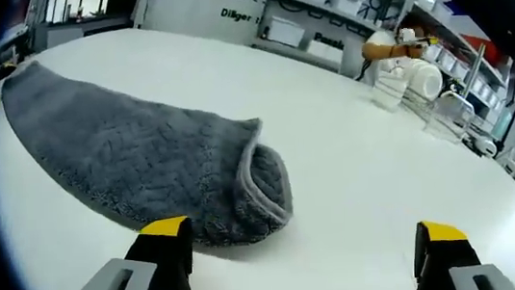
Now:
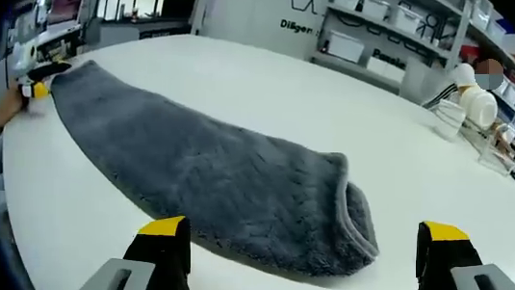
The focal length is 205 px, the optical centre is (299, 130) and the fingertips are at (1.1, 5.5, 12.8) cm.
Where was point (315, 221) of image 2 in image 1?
[214, 181]
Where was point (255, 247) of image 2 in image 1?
[150, 211]
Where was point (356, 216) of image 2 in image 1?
[271, 179]
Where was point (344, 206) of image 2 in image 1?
[246, 165]
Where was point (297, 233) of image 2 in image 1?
[195, 196]
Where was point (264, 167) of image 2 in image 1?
[172, 134]
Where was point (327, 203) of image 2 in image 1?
[234, 166]
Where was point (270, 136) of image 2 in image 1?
[187, 109]
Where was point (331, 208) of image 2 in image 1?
[235, 169]
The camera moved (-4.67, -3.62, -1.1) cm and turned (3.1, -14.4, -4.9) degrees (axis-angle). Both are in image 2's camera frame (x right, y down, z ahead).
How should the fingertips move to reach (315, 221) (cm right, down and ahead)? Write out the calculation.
Same point in image 1: (214, 181)
Lens distortion: too large to triangulate
Depth ≈ 17.5 cm
Right of the camera ≈ 1.4 cm
Down from the camera ≈ 8.3 cm
From the fingertips = (right, down, depth) − fingertips = (1.4, 8.3, 17.5) − (1.1, 5.5, 12.8) = (0.3, 2.8, 4.7) cm
Would the fingertips close on that exact spot? no
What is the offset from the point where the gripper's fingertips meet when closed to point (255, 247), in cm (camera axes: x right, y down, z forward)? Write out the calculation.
Same point in image 1: (150, 211)
Lens distortion: too large to triangulate
Depth ≈ 14.3 cm
Right of the camera ≈ -3.5 cm
Down from the camera ≈ 9.4 cm
From the fingertips = (right, down, depth) − fingertips = (-3.5, 9.4, 14.3) − (1.1, 5.5, 12.8) = (-4.6, 3.9, 1.5) cm
Would the fingertips close on that exact spot? no
